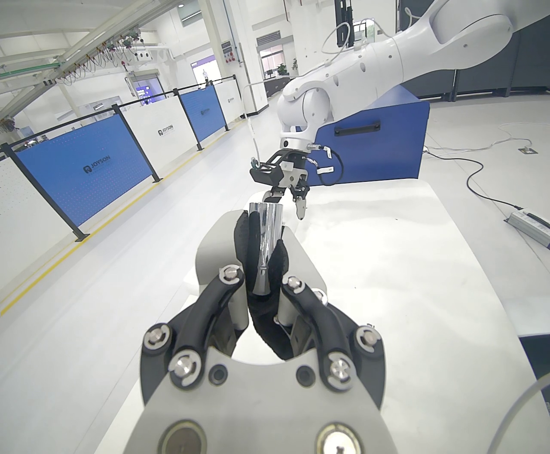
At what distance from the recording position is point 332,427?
0.048 m

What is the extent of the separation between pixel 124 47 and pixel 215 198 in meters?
6.359

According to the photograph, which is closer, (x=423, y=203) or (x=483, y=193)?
(x=423, y=203)

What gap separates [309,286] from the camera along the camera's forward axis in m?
0.089

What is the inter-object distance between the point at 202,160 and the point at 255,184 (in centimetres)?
189.6

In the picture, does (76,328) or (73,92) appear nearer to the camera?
(76,328)

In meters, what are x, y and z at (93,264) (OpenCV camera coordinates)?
(-1.635, 0.321, 1.918)

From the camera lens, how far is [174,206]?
246.9 centimetres

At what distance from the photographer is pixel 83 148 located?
241.9 centimetres

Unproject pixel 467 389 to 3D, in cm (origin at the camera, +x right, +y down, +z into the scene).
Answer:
(26.3, 20.4, 23.4)

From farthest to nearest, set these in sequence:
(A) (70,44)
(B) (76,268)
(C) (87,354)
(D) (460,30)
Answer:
(A) (70,44)
(B) (76,268)
(C) (87,354)
(D) (460,30)

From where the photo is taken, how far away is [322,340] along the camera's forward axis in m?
0.068

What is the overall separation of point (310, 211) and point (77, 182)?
3.027 metres

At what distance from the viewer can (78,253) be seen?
85.55 inches

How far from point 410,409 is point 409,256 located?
0.279 meters

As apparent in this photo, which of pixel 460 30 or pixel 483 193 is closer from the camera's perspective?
pixel 460 30

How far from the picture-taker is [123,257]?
6.117 feet

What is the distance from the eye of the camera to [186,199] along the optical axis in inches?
100.28

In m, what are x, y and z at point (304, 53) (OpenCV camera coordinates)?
(1.248, -5.300, 5.921)

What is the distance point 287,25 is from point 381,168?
24.711 feet

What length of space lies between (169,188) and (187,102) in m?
2.166

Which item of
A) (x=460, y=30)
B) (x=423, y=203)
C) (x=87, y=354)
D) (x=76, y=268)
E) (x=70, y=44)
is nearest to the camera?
(x=460, y=30)

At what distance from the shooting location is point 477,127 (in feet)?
7.089
